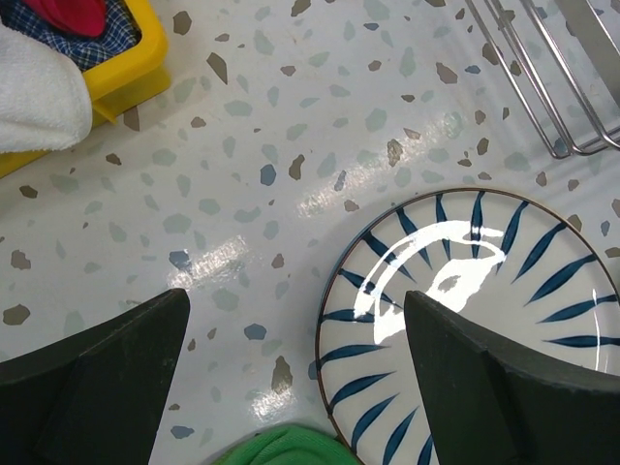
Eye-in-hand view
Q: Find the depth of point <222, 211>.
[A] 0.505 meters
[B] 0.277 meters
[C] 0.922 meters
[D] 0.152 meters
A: B
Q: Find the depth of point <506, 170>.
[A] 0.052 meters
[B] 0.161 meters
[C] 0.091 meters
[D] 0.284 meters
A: D
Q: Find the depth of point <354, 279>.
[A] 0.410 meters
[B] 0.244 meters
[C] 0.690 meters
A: B
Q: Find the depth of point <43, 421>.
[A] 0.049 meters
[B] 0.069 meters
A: B
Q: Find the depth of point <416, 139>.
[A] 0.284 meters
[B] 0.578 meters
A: A
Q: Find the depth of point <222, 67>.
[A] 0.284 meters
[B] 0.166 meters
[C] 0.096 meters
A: A
